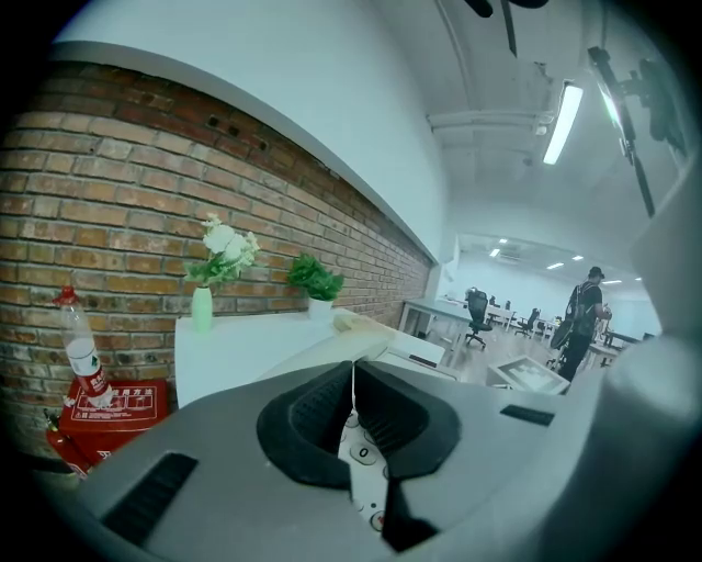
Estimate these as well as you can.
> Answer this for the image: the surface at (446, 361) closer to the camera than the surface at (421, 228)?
nope
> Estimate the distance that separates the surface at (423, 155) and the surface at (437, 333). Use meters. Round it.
3.0 m
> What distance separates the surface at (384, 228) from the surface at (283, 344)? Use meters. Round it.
1.1 m
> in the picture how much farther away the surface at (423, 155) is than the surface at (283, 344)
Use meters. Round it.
0.9 m
